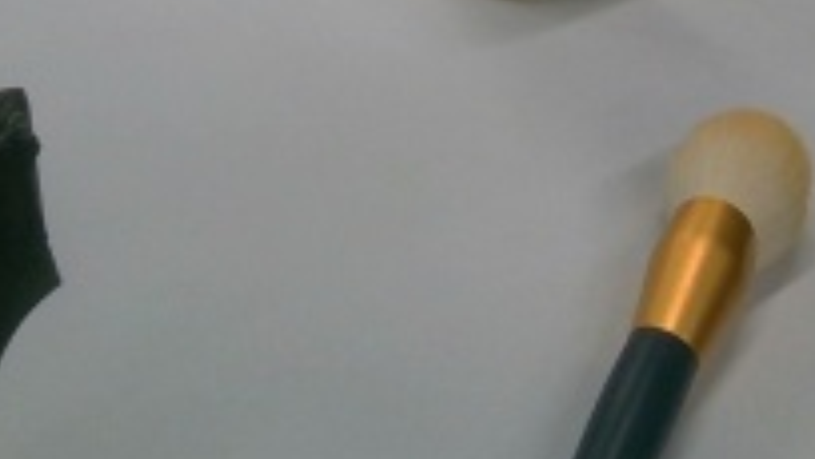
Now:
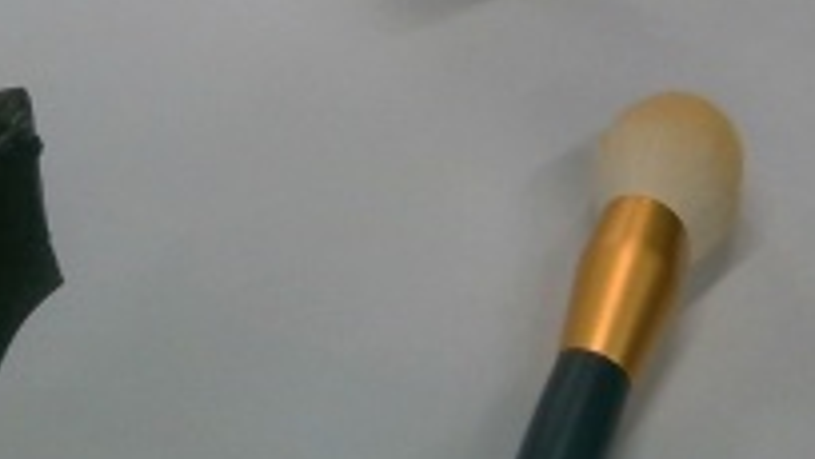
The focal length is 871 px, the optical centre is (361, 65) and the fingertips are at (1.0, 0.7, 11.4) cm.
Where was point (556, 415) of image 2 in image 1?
[623, 394]
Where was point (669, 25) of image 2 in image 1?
[741, 56]
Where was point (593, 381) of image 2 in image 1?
[661, 361]
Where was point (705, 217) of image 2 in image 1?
[773, 222]
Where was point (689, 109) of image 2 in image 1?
[761, 124]
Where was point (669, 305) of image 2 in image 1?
[736, 299]
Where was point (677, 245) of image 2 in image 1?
[746, 244]
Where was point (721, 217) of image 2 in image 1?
[788, 225]
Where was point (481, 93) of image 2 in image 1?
[558, 106]
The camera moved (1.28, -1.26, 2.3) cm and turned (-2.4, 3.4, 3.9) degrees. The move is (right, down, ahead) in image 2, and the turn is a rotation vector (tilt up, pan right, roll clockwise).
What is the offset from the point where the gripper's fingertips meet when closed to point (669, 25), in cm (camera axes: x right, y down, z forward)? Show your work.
Same point in image 1: (741, 56)
Lens distortion: small
With the camera's turn undone = (741, 56) rotated by (2.4, -3.4, -3.9) degrees = (679, -3)
Shift in y = -3 - 25 = -28 px
Pixels from centre = -3 - 65 = -68 px
Depth = (focal length * move down - pixels from centre * move ahead) / shift = (871 * (-1.26) - (-68) * 2.3) / (-28) = (-1097.46 - (-156.4)) / (-28) = -941.06 / (-28) = 33.6 cm
Right of the camera = (x - centre x) * depth / focal length = (669 - 361) * 33.6 / 871 = 11.9 cm
Down from the camera = (y - centre y) * depth / focal length = (25 - 65) * 33.6 / 871 = -1.5 cm
Offset = (right, down, depth) - fingertips = (11.9, -1.5, 33.6) - (1.0, 0.7, 11.4) = (10.9, -2.2, 22.2) cm
Is that point where the fingertips would close? no
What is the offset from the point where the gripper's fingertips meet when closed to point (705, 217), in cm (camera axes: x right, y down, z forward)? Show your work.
Same point in image 1: (773, 222)
Lens distortion: small
With the camera's turn undone = (773, 222) rotated by (2.4, -3.4, -3.9) degrees = (717, 155)
Shift in y = 155 - 217 = -62 px
Pixels from centre = 155 - 65 = 90 px
Depth = (focal length * move down - pixels from centre * move ahead) / shift = (871 * (-1.26) - 90 * 2.3) / (-62) = (-1097.46 - 207) / (-62) = -1304.46 / (-62) = 21.0 cm
Right of the camera = (x - centre x) * depth / focal length = (705 - 361) * 21.0 / 871 = 8.3 cm
Down from the camera = (y - centre y) * depth / focal length = (217 - 65) * 21.0 / 871 = 3.7 cm
Offset = (right, down, depth) - fingertips = (8.3, 3.7, 21.0) - (1.0, 0.7, 11.4) = (7.3, 3.0, 9.6) cm
Is that point where the fingertips would close? no
